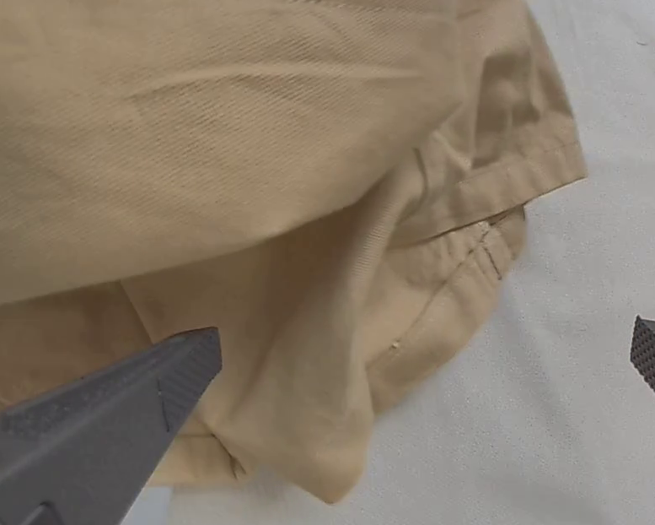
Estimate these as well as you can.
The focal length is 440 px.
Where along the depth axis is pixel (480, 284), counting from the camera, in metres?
0.186 m
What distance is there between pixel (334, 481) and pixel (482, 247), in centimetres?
11.1 cm
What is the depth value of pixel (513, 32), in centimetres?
15.2 cm
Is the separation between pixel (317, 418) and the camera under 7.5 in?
yes
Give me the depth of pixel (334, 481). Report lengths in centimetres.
14.6 cm
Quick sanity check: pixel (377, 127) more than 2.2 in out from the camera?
yes
